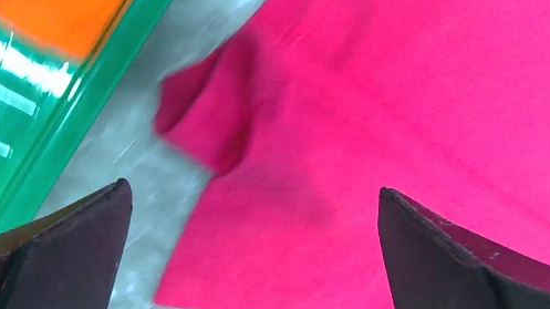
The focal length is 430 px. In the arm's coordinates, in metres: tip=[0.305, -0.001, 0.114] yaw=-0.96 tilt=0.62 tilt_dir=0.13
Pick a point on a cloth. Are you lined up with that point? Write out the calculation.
Cloth: pixel (431, 54)
Spot straight below the gripper: (212, 128)
Gap right in the image ≈ 0.140 m
Gap up in the image ≈ 0.030 m
Image right, in the arm's axes = (cos(yaw), sin(yaw)) = (cos(-0.96), sin(-0.96)) = (0.574, -0.819)
Image up, in the arm's axes = (-sin(yaw), cos(yaw)) = (0.819, 0.574)
Move = gap right · image right + gap up · image up = 0.140 · (0.574, -0.819) + 0.030 · (0.819, 0.574) = (0.105, -0.097) m
Target = tip + move = (0.305, -0.001) + (0.105, -0.097) = (0.410, -0.098) m
Distance to move = √(0.105² + (-0.097)²) = 0.143 m
Lined up (within 0.02 m)? 0.143 ≥ 0.02, so no
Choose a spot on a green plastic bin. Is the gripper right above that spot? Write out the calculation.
Green plastic bin: pixel (24, 107)
Spot straight below the gripper: (212, 128)
Gap right in the image ≈ -0.088 m
Gap up in the image ≈ 0.012 m
Image right, in the arm's axes = (cos(yaw), sin(yaw)) = (cos(-0.96), sin(-0.96)) = (0.574, -0.819)
Image up, in the arm's axes = (-sin(yaw), cos(yaw)) = (0.819, 0.574)
Move = gap right · image right + gap up · image up = -0.088 · (0.574, -0.819) + 0.012 · (0.819, 0.574) = (-0.041, 0.079) m
Target = tip + move = (0.305, -0.001) + (-0.041, 0.079) = (0.264, 0.078) m
Distance to move = √((-0.041)² + 0.079²) = 0.089 m
Lined up (within 0.02 m)? 0.089 ≥ 0.02, so no
